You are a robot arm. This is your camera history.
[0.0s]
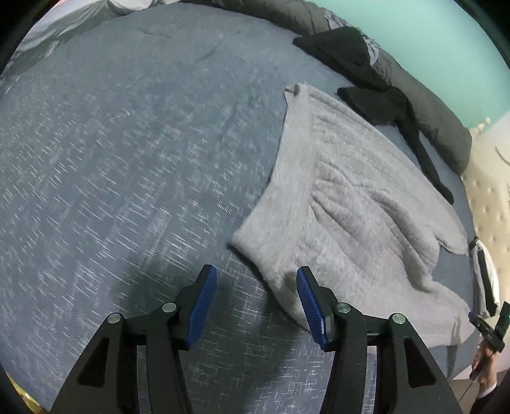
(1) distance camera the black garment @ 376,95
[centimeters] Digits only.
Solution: 40.6
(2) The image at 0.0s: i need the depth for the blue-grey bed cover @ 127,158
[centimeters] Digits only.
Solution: 14.0
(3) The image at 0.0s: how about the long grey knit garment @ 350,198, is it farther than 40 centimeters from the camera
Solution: No
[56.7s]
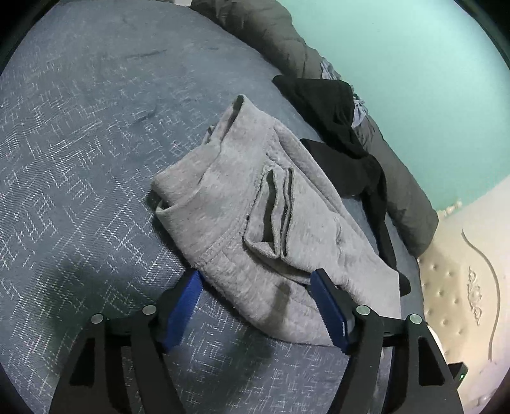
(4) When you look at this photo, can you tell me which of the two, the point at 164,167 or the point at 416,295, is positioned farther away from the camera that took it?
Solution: point at 416,295
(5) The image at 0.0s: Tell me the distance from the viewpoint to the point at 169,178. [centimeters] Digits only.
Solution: 15.1
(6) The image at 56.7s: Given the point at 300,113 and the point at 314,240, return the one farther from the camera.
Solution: point at 300,113
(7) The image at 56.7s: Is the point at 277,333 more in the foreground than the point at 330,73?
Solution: Yes
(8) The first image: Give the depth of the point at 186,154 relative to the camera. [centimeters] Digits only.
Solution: 16.5
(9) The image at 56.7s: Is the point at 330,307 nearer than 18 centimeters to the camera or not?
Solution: Yes
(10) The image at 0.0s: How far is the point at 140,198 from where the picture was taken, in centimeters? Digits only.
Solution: 13.6
